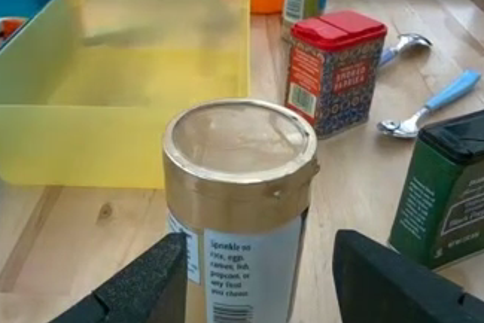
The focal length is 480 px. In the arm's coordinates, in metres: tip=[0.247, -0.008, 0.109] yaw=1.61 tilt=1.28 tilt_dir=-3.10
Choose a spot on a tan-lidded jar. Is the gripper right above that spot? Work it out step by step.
Tan-lidded jar: at (240, 164)
Where the gripper would land: below the image
Gap right in the image ≈ -0.003 m
Gap up in the image ≈ 0.062 m
Image right, in the arm's axes = (cos(yaw), sin(yaw)) = (cos(1.61), sin(1.61)) = (-0.039, 0.999)
Image up, in the arm's axes = (-sin(yaw), cos(yaw)) = (-0.999, -0.039)
Move = gap right × image right + gap up × image up = -0.003 × (-0.039, 0.999) + 0.062 × (-0.999, -0.039) = (-0.062, -0.005) m
New position = tip + move = (0.247, -0.008) + (-0.062, -0.005) = (0.185, -0.013) m
Length of the move = √((-0.062)² + (-0.005)²) = 0.062 m
Lined up (within 0.02 m)? 0.062 ≥ 0.02, so no
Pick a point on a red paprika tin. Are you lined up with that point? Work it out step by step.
Red paprika tin: at (337, 37)
Where the gripper would land: below the image
Gap right in the image ≈ 0.073 m
Gap up in the image ≈ 0.250 m
Image right, in the arm's axes = (cos(yaw), sin(yaw)) = (cos(1.61), sin(1.61)) = (-0.039, 0.999)
Image up, in the arm's axes = (-sin(yaw), cos(yaw)) = (-0.999, -0.039)
Move = gap right × image right + gap up × image up = 0.073 × (-0.039, 0.999) + 0.250 × (-0.999, -0.039) = (-0.253, 0.063) m
New position = tip + move = (0.247, -0.008) + (-0.253, 0.063) = (-0.006, 0.055) m
Length of the move = √((-0.253)² + 0.063²) = 0.261 m
Lined up (within 0.02 m)? 0.261 ≥ 0.02, so no
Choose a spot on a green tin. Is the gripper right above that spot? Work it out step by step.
Green tin: at (472, 154)
Where the gripper would land: below the image
Gap right in the image ≈ 0.109 m
Gap up in the image ≈ 0.109 m
Image right, in the arm's axes = (cos(yaw), sin(yaw)) = (cos(1.61), sin(1.61)) = (-0.039, 0.999)
Image up, in the arm's axes = (-sin(yaw), cos(yaw)) = (-0.999, -0.039)
Move = gap right × image right + gap up × image up = 0.109 × (-0.039, 0.999) + 0.109 × (-0.999, -0.039) = (-0.113, 0.105) m
New position = tip + move = (0.247, -0.008) + (-0.113, 0.105) = (0.134, 0.097) m
Length of the move = √((-0.113)² + 0.105²) = 0.154 m
Lined up (within 0.02 m)? 0.154 ≥ 0.02, so no
